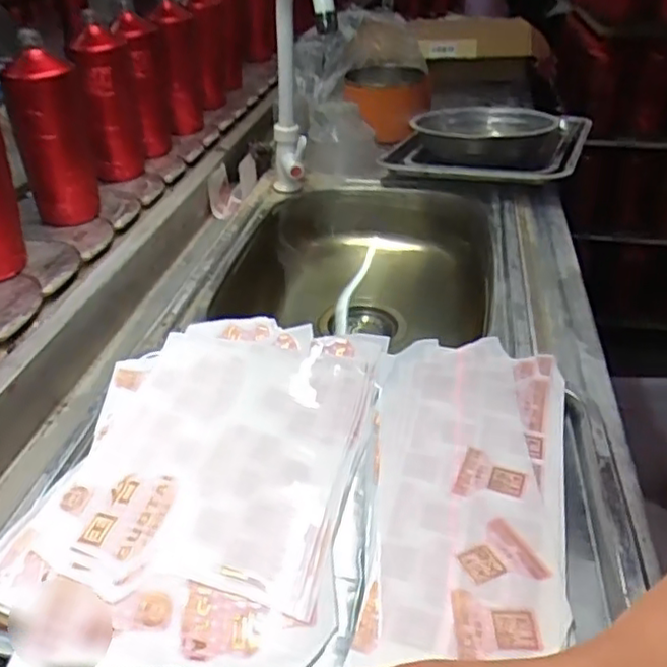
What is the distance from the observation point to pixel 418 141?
100.0cm

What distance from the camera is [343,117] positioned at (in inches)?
37.81

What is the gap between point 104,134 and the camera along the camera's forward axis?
0.874 metres

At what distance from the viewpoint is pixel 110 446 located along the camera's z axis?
0.497 m

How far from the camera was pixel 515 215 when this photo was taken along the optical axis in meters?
0.865

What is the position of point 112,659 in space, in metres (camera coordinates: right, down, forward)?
(-0.120, 0.176, 0.359)

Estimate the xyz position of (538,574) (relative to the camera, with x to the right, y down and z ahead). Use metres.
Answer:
(0.121, 0.142, 0.406)

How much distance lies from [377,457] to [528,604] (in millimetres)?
145

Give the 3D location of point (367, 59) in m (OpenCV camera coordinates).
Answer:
(0.065, -0.530, 1.251)

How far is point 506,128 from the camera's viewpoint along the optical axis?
1.094 m

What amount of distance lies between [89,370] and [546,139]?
2.367ft

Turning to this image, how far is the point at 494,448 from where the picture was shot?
49.7cm

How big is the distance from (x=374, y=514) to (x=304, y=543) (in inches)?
2.05

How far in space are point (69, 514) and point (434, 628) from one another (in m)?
0.246

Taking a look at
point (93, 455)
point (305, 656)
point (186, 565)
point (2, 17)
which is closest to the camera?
point (305, 656)

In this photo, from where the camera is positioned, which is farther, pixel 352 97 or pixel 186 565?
pixel 352 97

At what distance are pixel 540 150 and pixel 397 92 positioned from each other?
0.825 ft

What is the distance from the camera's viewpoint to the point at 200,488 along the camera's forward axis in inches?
18.17

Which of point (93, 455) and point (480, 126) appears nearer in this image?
point (93, 455)

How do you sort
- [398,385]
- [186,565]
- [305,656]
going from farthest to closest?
[398,385] → [186,565] → [305,656]

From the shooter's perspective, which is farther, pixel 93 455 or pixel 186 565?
pixel 93 455

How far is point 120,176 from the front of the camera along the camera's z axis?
91.4 cm

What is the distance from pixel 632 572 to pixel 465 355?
211 millimetres
